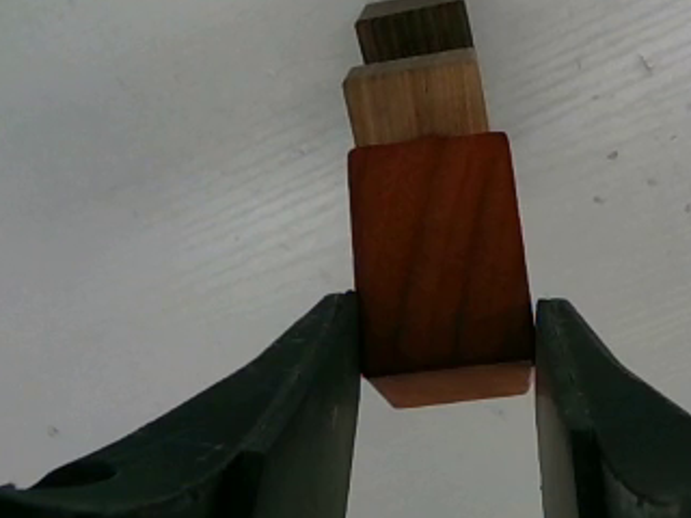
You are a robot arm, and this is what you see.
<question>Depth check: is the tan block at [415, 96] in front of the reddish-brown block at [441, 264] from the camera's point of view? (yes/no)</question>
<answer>No.</answer>
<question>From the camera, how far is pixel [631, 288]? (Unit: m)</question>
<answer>0.27</answer>
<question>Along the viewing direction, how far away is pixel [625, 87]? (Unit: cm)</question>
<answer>25</answer>
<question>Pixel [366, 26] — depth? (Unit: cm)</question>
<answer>22</answer>
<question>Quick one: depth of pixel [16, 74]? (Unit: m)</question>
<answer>0.27</answer>
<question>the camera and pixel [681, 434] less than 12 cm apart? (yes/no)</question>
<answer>Yes.</answer>
